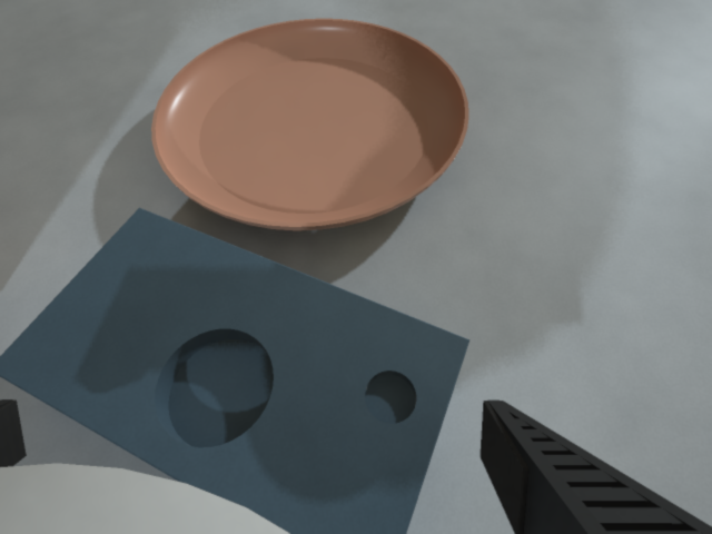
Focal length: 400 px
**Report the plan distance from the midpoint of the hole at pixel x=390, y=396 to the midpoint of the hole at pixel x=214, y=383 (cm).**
4.9

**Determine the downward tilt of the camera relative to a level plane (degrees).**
59

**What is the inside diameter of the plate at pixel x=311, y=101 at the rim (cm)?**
14.1

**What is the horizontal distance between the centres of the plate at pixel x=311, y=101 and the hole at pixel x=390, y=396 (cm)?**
13.9

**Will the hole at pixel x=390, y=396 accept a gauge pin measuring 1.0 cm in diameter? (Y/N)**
Y

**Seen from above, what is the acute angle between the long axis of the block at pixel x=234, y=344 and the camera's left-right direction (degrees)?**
25

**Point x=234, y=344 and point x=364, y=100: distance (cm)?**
14.1

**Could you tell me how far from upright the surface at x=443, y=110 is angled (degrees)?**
59

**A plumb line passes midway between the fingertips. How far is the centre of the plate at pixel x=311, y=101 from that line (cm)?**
14.6

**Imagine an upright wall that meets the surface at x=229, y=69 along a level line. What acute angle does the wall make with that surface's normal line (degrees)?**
30

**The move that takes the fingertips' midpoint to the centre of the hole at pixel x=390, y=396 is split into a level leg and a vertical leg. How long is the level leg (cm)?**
3.4

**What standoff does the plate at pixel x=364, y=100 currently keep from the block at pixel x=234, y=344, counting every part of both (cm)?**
1.3

